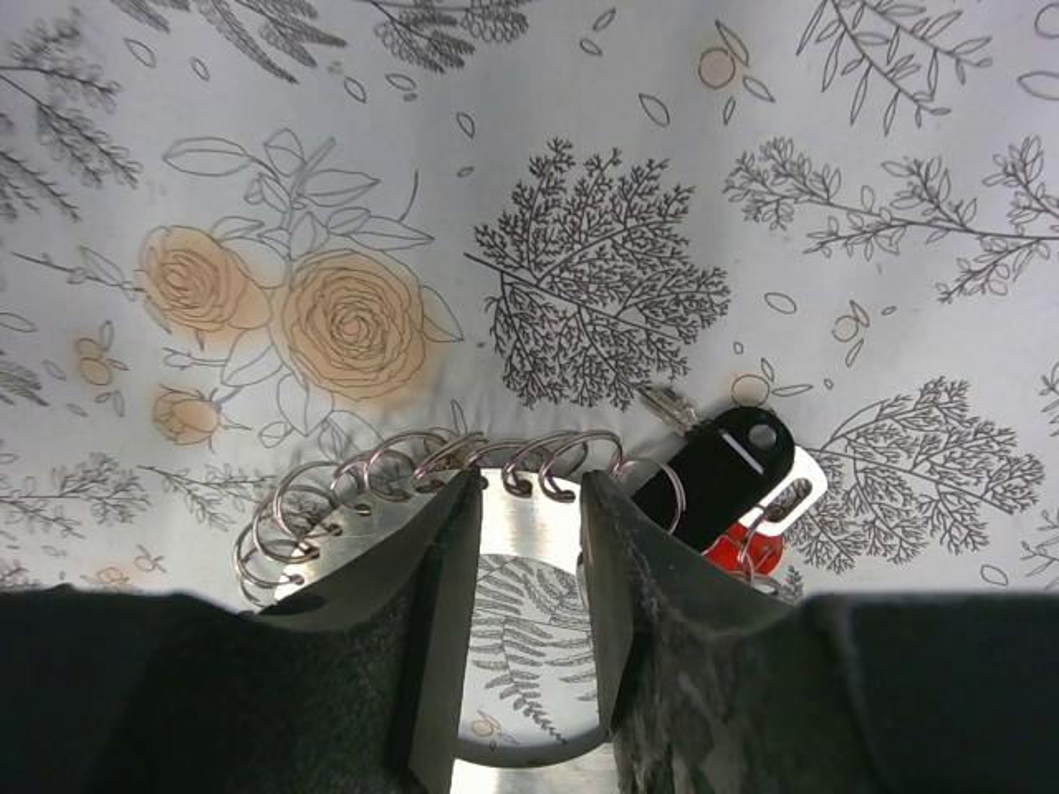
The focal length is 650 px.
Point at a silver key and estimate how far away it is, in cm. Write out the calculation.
Pixel: (664, 401)
Edge pixels: (647, 387), (695, 427)
Size in the image = sqrt((695 - 647)^2 + (427 - 387)^2) = 62 px
Actual size: about 1.6 cm
Depth = focal length * actual size / size in the image = 650 * 1.6 / 62 = 16.8 cm
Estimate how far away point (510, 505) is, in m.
0.177
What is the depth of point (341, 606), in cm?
7.5
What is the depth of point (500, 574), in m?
0.188
